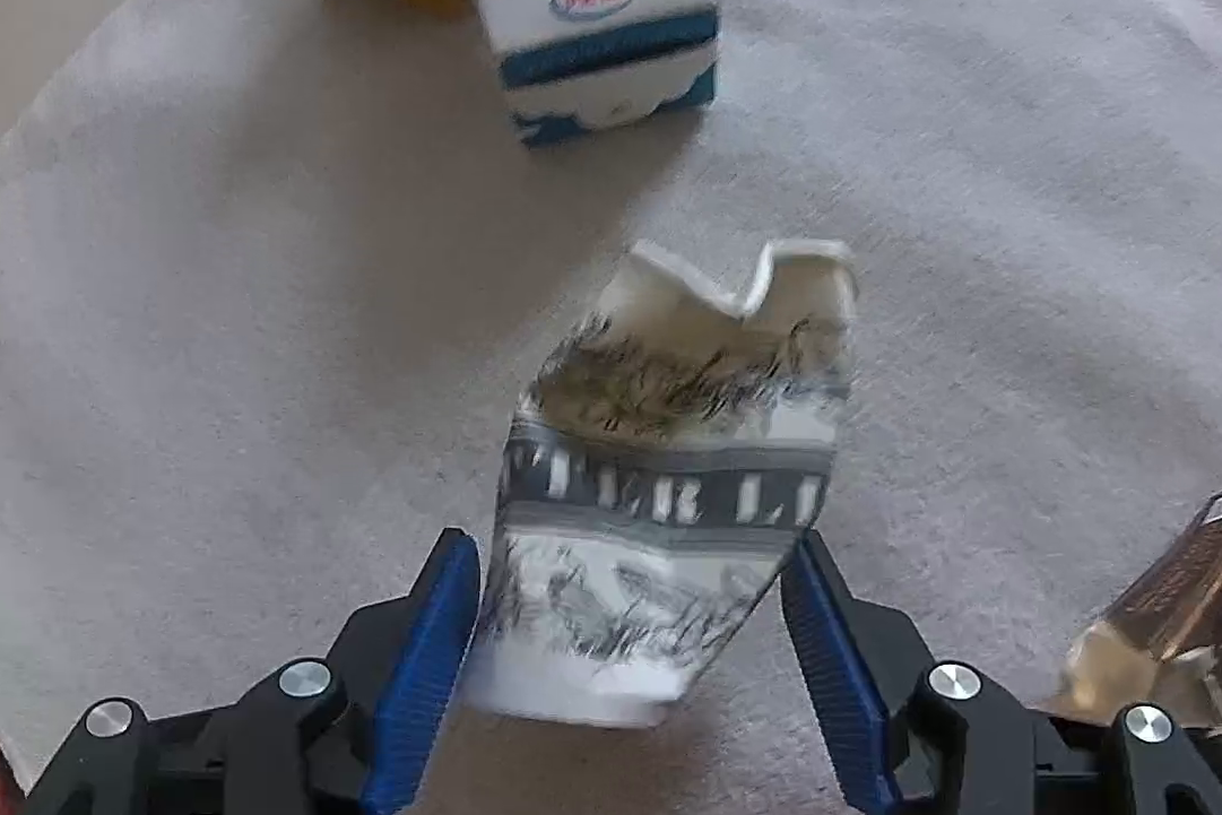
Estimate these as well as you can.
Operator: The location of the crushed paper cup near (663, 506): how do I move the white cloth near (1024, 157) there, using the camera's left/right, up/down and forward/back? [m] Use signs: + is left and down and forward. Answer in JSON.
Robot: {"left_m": 0.104, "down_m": 0.081, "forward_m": -0.058}
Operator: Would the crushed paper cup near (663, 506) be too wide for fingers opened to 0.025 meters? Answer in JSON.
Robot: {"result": true}
